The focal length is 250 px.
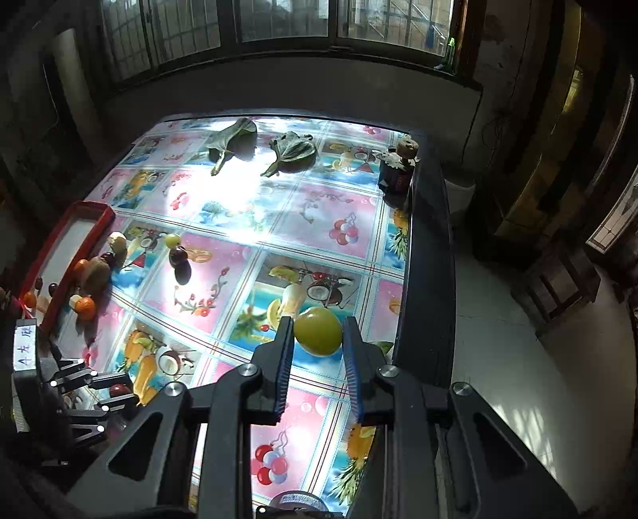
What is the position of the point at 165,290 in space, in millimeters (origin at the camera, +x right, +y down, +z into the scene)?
(-202, 36, 284)

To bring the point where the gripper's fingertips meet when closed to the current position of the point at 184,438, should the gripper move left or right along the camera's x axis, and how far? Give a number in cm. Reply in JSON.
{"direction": "left", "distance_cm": 3.9}

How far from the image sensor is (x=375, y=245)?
1.055 ft

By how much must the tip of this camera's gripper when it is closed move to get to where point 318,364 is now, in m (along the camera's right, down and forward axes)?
(0.001, 0.067, 0.107)

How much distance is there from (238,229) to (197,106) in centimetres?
136.7

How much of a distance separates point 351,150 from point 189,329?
0.414 m

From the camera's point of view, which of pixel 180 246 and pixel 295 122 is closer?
pixel 180 246

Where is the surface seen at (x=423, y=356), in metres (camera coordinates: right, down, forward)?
(0.115, 0.099, 0.233)

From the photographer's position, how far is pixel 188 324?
259 mm

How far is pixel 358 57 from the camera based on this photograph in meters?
0.823

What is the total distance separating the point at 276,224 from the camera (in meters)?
0.343

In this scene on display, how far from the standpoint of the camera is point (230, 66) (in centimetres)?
93.4

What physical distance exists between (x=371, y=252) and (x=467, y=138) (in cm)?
118.3

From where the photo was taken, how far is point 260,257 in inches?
12.25

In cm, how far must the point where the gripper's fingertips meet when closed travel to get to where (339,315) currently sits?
14.0

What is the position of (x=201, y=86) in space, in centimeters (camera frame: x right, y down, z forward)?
(-66.9, -103.3, 103.8)

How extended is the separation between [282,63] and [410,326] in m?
1.272

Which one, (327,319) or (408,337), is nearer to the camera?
(327,319)

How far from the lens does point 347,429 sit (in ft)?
0.648

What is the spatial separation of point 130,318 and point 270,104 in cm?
126.3

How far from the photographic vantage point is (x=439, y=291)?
0.904ft

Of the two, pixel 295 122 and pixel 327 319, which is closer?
pixel 327 319

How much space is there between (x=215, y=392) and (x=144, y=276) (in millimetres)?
320

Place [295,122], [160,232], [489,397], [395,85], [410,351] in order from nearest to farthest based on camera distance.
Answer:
[410,351]
[160,232]
[295,122]
[489,397]
[395,85]

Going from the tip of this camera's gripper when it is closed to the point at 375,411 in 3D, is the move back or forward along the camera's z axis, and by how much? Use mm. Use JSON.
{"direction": "back", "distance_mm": 66}

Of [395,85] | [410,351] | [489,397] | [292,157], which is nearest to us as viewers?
[410,351]

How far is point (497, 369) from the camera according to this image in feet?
2.799
